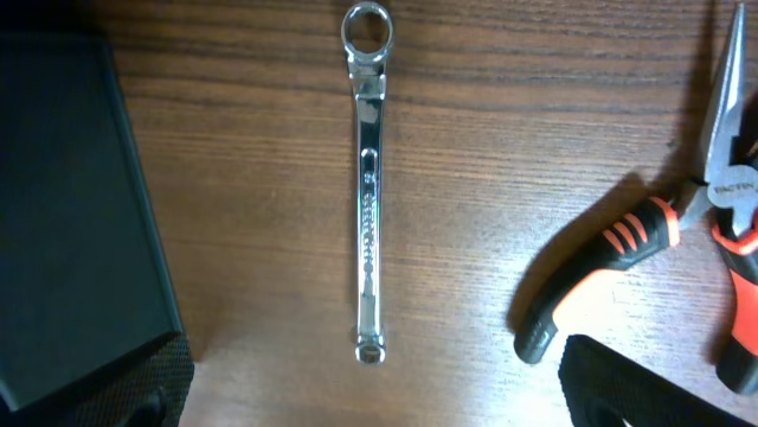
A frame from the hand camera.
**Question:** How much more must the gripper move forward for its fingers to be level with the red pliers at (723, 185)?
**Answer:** 2.2 inches

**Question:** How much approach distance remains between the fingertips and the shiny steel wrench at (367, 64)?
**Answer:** 2.8 inches

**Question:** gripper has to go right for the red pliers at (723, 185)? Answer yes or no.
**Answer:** Yes

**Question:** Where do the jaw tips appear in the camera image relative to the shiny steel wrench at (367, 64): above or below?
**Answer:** Below

